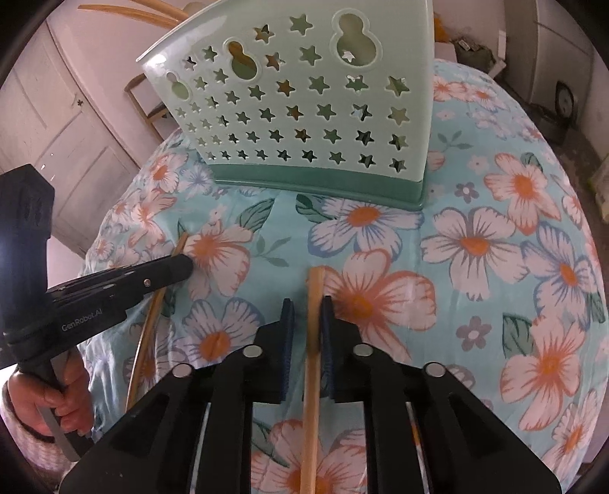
**Question:** The long curved stick at pixel (152, 315) and the surface at (250, 356): which is further from the camera?
**Answer:** long curved stick at pixel (152, 315)

**Question:** For the surface at (298, 372) and the surface at (227, 369), how much farther from the camera is the first (cm)? Leave out the unit.
**Answer:** 3.6

**Question:** At what distance from the camera does the surface at (345, 311) appear (cm)? Leave out the unit.
**Answer:** 11.0

**Question:** depth check: the surface at (276, 136) vs the surface at (453, 126), which is farther
**Answer:** surface at (453, 126)

**Question:** Need depth of the surface at (225, 286) from the camera. (Unit: cm) Leave out the unit.
**Answer:** 13.0

